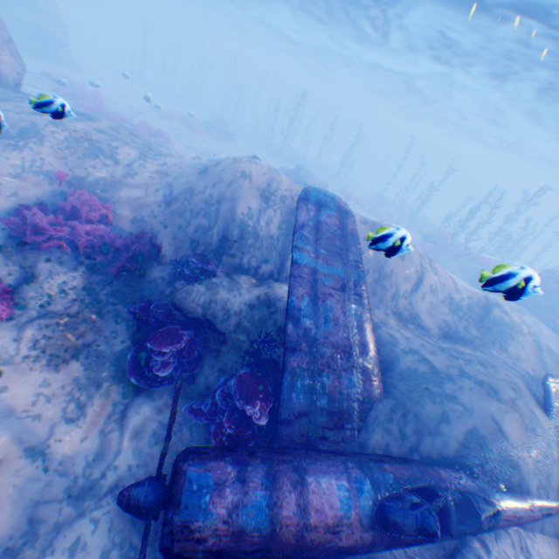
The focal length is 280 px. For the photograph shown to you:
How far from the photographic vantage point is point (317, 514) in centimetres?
404

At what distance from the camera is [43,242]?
6.91 metres

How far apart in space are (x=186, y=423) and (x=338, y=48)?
38.1 metres

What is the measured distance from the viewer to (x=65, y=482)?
440cm

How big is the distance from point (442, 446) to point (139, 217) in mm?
9930

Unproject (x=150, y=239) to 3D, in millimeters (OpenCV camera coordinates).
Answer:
(-3803, -1173, 8250)

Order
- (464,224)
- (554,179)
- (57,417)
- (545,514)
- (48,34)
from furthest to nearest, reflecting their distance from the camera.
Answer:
(554,179), (48,34), (464,224), (545,514), (57,417)

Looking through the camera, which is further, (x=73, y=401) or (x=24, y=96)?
(x=24, y=96)

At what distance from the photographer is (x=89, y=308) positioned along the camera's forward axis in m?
6.80

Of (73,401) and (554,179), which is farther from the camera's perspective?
(554,179)

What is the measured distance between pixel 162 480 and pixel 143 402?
189 cm

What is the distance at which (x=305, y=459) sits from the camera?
4625mm

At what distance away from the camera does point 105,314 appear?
6875 mm

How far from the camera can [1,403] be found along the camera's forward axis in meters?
4.73

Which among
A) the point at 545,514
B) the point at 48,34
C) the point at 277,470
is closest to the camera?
the point at 277,470

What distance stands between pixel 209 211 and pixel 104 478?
22.6ft

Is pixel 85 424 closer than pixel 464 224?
Yes

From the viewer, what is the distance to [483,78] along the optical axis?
816 inches

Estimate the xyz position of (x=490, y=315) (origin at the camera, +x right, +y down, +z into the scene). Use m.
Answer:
(7.37, 1.27, 9.77)

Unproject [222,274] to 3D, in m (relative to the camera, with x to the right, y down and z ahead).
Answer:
(-1.71, -0.14, 8.35)

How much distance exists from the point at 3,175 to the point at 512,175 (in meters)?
80.8

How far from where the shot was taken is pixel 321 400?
586 cm

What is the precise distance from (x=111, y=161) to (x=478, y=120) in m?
39.1
